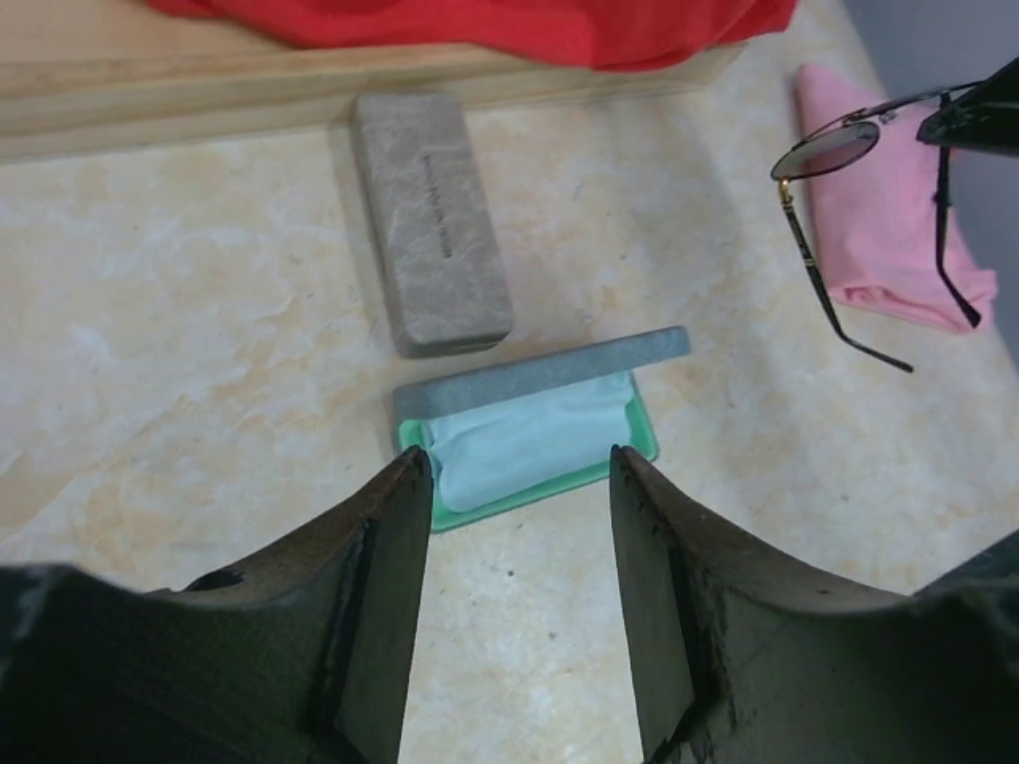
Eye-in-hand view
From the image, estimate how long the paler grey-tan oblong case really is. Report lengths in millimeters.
161

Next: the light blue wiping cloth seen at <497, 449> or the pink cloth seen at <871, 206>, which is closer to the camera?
light blue wiping cloth

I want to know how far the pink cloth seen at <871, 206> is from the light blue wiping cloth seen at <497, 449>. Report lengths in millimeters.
408

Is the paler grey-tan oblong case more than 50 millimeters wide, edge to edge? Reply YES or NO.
YES.

